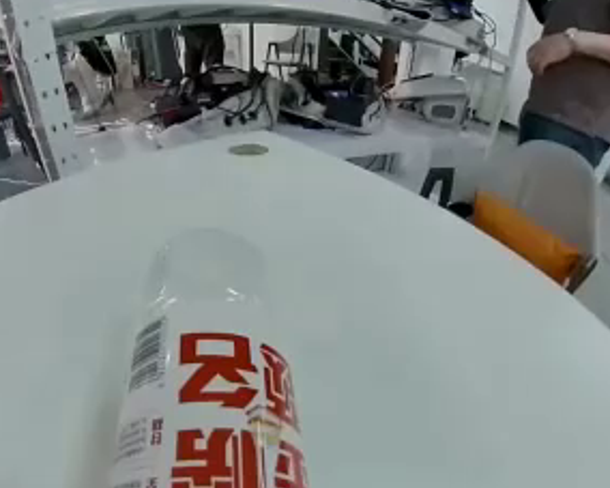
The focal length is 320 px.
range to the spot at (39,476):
0.09 metres
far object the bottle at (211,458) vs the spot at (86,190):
the spot at (86,190)
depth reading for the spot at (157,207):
0.33 metres
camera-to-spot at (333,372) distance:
0.18 metres
